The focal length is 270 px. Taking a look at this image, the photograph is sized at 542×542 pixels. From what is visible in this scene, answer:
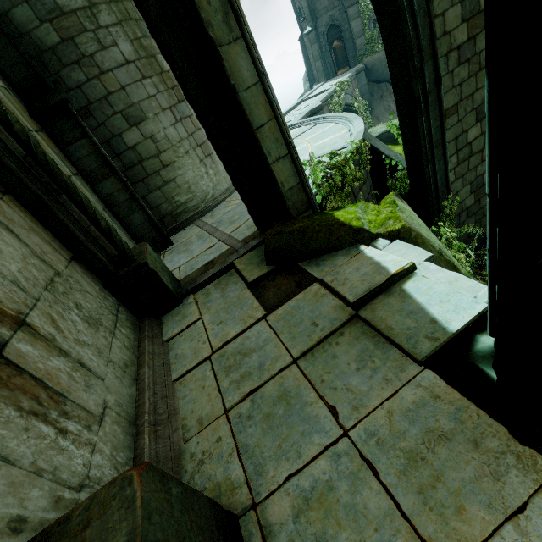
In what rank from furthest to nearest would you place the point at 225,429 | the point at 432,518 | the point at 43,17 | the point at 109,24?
1. the point at 109,24
2. the point at 43,17
3. the point at 225,429
4. the point at 432,518

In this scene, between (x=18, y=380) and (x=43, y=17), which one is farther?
(x=43, y=17)

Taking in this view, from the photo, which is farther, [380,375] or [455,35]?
[455,35]

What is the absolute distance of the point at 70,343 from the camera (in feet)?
8.30

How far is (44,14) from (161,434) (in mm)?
8459

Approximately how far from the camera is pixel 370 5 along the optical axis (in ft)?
69.1

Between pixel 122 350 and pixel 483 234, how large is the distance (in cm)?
853

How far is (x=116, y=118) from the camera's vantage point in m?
6.79

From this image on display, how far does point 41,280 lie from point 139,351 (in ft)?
4.66

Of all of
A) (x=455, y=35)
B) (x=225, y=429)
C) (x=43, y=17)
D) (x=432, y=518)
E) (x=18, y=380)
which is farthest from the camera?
(x=43, y=17)

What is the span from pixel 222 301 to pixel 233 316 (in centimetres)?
55

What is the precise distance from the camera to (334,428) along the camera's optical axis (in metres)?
2.04

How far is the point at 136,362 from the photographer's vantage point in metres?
3.41

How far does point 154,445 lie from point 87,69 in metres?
7.97

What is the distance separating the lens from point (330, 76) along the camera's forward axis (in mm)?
24234

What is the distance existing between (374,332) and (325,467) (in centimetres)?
118

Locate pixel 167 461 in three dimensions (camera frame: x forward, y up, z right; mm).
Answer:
(2359, -1655, -903)

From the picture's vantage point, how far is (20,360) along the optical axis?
1.95 m

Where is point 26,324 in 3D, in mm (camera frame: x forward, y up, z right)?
(2197, -436, -1981)

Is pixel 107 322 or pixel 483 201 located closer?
pixel 107 322

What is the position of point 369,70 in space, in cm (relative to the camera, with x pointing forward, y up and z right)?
(2144, 1584, 780)

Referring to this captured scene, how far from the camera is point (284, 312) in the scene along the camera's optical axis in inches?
128

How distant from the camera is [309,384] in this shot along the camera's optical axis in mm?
2400
